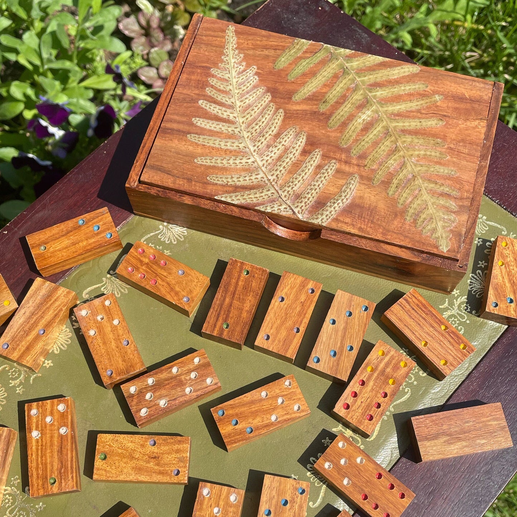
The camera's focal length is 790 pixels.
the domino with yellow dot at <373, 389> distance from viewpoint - 41cm
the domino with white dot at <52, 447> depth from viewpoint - 40cm
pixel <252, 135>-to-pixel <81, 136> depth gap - 8cm
